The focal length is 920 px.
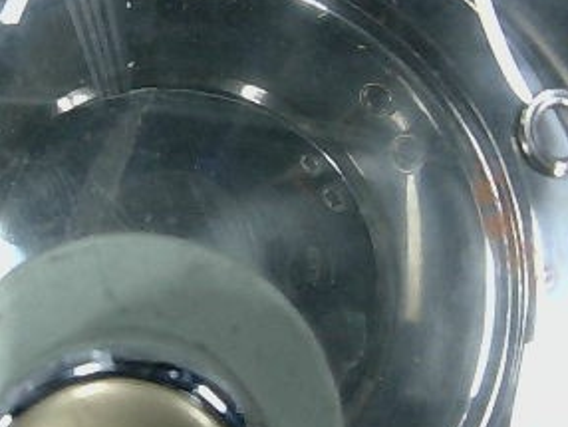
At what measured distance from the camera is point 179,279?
0.15m

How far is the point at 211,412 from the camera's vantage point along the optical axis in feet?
0.41

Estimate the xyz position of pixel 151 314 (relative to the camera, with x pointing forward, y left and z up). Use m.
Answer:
(0.142, 0.020, -0.016)

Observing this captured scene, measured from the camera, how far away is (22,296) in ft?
0.47

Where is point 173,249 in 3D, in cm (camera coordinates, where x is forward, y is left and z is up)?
(14.9, 1.8, -0.6)

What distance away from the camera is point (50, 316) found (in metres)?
0.14

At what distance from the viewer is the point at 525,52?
19.4cm

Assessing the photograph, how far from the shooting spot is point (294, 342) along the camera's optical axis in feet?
0.50

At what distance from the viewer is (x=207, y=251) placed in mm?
151

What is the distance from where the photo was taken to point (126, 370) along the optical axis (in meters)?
0.12

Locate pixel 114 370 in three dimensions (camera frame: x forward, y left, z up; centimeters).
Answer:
(12.4, 2.3, -2.1)

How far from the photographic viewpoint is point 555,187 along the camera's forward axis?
20.7 centimetres
